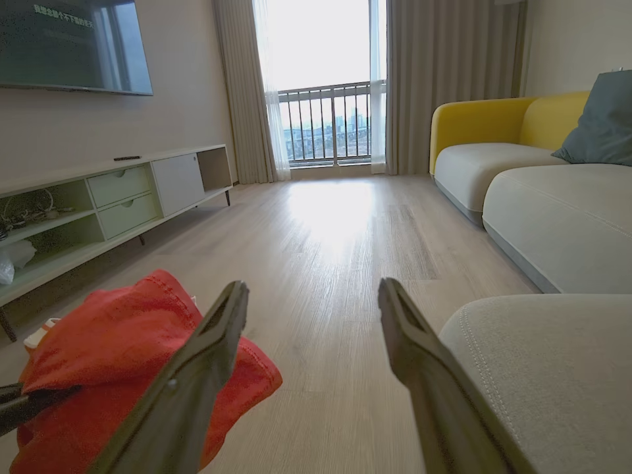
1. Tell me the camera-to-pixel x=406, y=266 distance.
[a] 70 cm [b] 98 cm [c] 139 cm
c
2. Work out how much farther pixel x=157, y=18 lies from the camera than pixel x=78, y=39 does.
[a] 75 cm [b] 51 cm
a
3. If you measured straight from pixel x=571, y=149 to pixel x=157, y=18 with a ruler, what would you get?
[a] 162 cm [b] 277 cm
b
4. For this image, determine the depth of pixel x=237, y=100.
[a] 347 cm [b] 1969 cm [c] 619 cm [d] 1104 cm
a
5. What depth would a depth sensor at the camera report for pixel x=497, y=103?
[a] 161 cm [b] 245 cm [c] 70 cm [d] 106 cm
b
